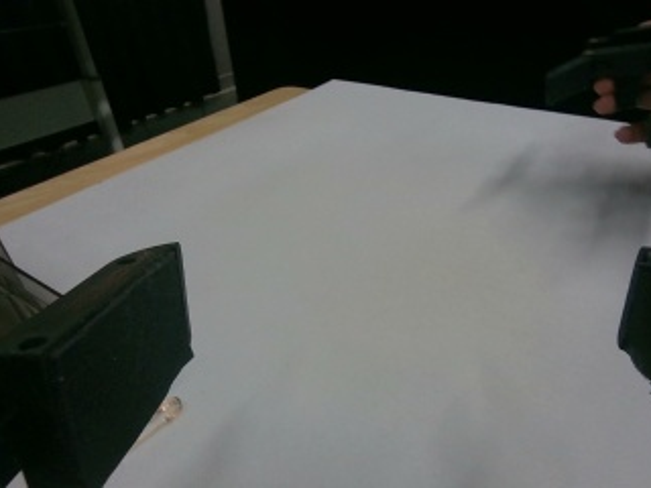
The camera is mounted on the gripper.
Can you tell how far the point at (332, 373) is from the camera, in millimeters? 233mm
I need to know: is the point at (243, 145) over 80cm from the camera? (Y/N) N
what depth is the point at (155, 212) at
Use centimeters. 38.1cm
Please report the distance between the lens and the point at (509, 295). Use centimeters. 27.2cm
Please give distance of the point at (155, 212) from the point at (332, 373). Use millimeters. 227mm
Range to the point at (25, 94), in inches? 56.0in
